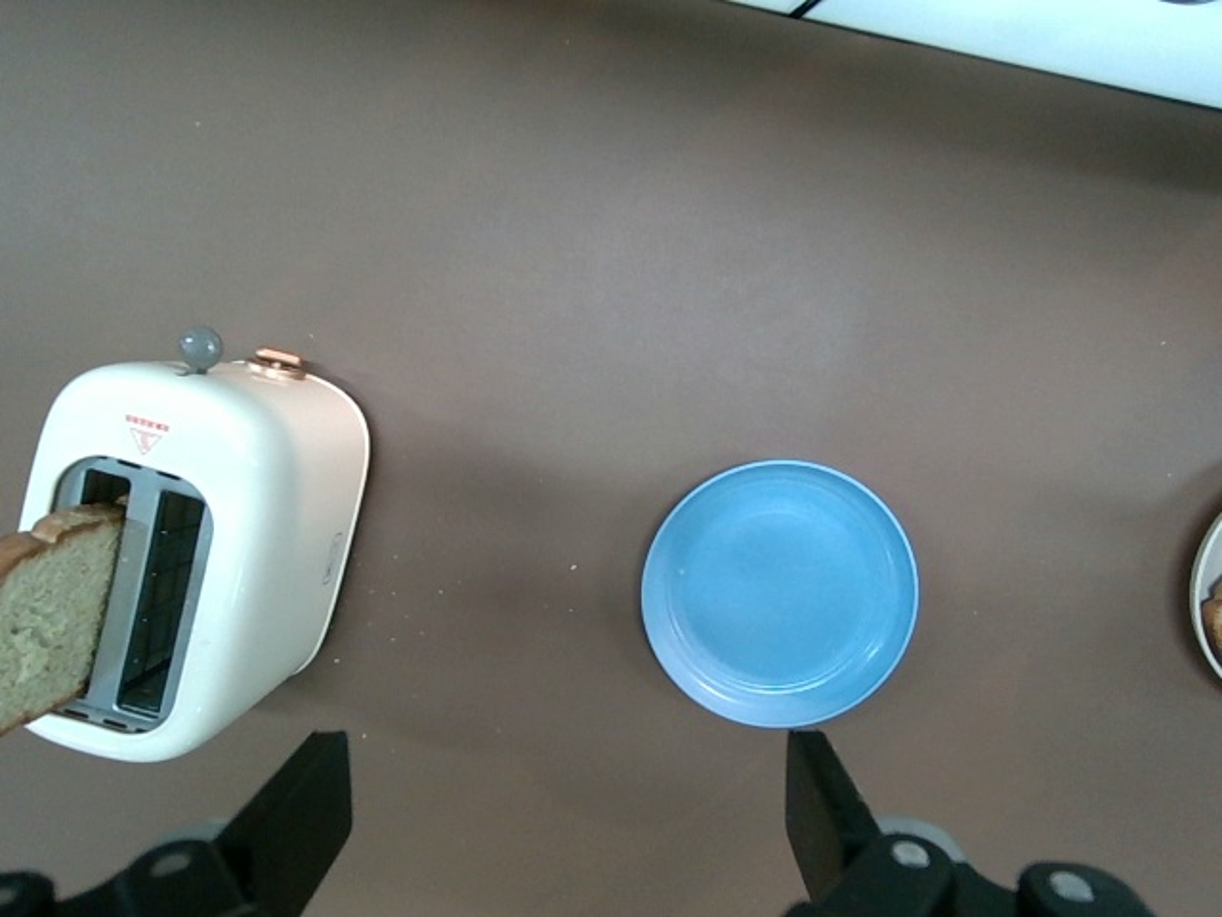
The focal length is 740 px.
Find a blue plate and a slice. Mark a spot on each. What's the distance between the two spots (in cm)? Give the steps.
Blue plate: pixel (778, 587), depth ~ 55.4 cm
Slice: pixel (58, 568), depth ~ 36.7 cm
Offset across the image ~ 40.2 cm
Depth offset = 55.4 - 36.7 = 18.7 cm
Distance = sqrt(offset across the image**2 + depth offset**2) = sqrt(40.2**2 + 18.7**2) = 44.3 cm
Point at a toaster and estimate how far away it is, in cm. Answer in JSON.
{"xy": [235, 463], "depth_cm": 39.2}
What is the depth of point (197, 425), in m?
0.389
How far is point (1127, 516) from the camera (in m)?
0.547
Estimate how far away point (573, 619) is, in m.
0.565
